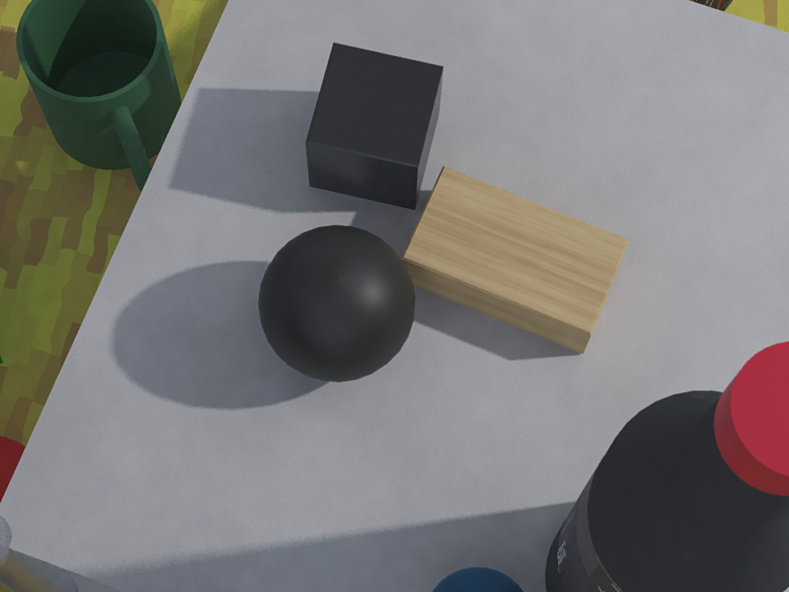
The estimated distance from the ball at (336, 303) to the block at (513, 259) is 2.9 inches.
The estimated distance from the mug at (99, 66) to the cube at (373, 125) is 15.4 inches.
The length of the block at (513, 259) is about 2.8 inches.
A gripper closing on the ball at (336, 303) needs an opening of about 2.1 inches.
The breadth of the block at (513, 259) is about 1.7 inches.
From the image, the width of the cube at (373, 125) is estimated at 1.7 inches.
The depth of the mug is 35.8 inches.
